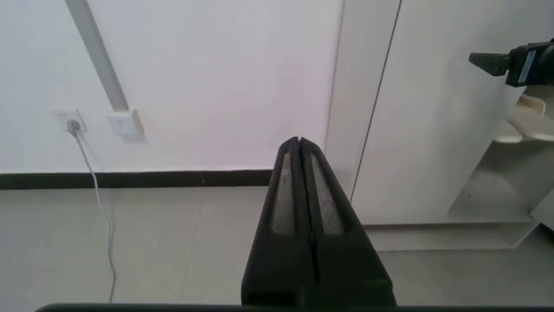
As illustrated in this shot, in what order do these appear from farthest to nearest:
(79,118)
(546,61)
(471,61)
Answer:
(79,118), (471,61), (546,61)

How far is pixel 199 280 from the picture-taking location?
60.1cm

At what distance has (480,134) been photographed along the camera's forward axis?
421mm

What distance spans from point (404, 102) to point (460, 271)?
486 mm

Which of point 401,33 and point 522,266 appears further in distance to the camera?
point 522,266

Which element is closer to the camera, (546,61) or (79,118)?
(546,61)

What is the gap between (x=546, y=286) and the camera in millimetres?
615

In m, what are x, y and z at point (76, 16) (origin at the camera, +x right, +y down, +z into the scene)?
(-0.343, -0.245, 0.483)

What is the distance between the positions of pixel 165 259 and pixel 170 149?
25.5 centimetres

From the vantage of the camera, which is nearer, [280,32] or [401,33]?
[401,33]

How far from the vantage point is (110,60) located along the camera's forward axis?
0.545 meters

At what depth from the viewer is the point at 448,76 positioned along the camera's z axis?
1.159ft

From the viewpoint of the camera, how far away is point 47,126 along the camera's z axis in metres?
0.633

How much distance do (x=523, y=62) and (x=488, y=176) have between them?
1.660 ft

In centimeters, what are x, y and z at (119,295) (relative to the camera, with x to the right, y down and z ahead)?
(-32.5, 28.5, 58.1)

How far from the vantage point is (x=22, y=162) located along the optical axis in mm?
697

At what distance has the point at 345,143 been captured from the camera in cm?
51.3

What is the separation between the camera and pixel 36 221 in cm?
69.3

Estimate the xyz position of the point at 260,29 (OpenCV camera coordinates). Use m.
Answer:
(-0.028, -0.240, 0.520)

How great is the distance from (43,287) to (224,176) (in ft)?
1.472

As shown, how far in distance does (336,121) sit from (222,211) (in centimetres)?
35.8

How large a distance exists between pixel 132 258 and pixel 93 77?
15.64 inches

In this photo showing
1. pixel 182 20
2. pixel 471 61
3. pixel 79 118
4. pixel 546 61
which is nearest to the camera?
pixel 546 61
